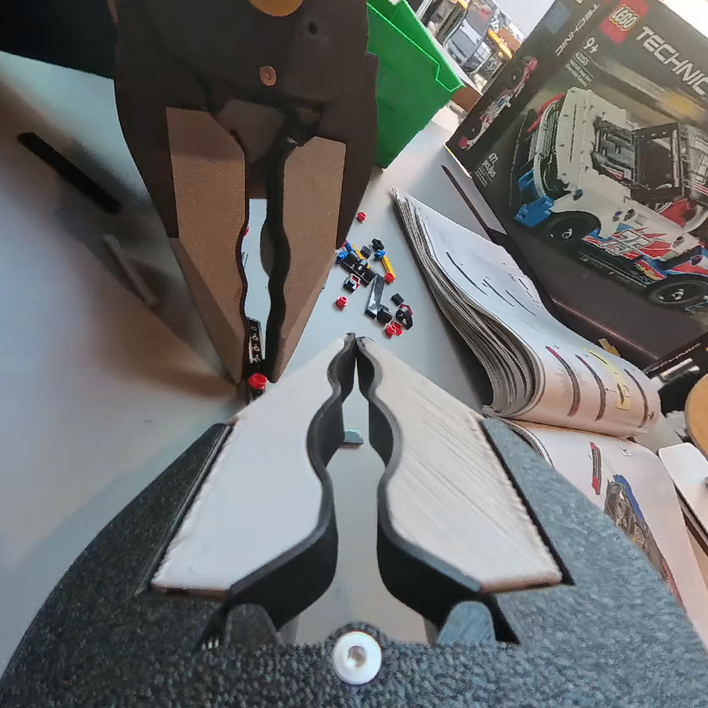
depth diff the spot at pixel (252,300) - the spot at pixel (5,235)	6 cm
viewer distance to the spot at pixel (613,635)	5 cm
distance camera to the spot at pixel (581,301)	52 cm
lens-to-spot at pixel (637,402) distance	34 cm
the spot at pixel (658,311) distance to camera	46 cm
range the spot at pixel (613,635) to the spot at pixel (5,235)	22 cm
measured depth of the spot at pixel (600,91)	53 cm
